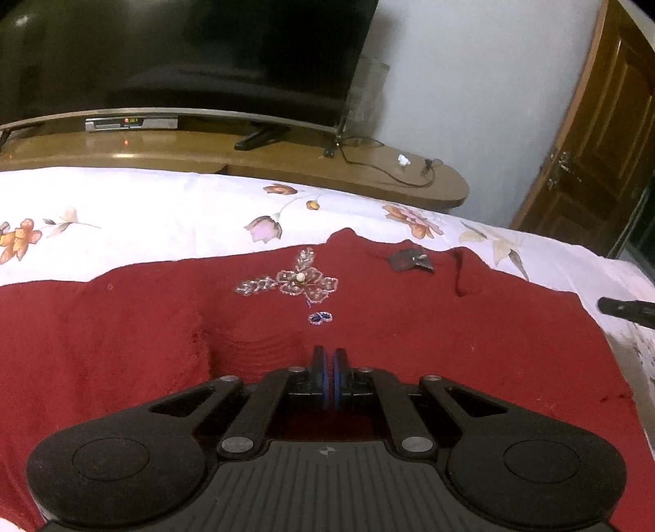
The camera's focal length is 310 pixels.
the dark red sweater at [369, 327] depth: 18 centimetres
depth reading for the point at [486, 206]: 119 centimetres
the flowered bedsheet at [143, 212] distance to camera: 20 centimetres
